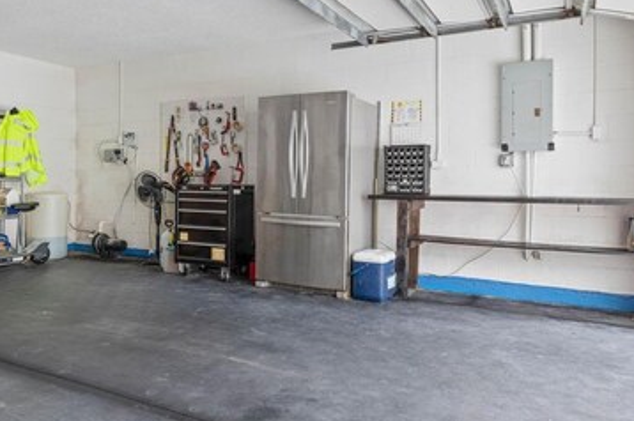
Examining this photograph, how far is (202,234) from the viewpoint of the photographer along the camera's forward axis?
5706 millimetres

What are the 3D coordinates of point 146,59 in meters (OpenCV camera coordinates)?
(-2.37, -2.08, 6.78)

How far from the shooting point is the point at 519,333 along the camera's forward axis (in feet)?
12.9

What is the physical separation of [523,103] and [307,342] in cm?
298

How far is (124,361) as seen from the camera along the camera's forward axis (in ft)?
9.93

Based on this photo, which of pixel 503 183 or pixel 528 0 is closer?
pixel 528 0

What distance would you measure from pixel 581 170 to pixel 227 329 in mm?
3354

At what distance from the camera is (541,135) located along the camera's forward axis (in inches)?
189

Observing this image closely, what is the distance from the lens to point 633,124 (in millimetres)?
4572

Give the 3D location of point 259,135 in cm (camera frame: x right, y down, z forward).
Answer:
(-62, -79, 528)

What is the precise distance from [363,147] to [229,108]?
6.51ft

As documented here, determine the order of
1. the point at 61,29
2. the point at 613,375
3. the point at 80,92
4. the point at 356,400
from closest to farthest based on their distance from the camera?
the point at 356,400 < the point at 613,375 < the point at 61,29 < the point at 80,92

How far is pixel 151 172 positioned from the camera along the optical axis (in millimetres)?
6746

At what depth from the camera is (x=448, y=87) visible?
5.17 meters

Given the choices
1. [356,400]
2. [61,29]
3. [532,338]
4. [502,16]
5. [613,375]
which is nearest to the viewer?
[356,400]

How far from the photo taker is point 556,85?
15.7 ft

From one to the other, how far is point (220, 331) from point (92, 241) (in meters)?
4.02

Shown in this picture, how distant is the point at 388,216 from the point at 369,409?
305 centimetres

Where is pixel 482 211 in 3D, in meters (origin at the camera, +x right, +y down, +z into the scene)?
(1.55, 0.00, 5.09)

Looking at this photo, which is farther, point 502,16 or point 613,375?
point 502,16

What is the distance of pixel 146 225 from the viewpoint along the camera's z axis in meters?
6.89

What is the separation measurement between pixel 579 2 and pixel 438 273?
8.70 ft

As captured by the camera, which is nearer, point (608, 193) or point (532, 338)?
point (532, 338)
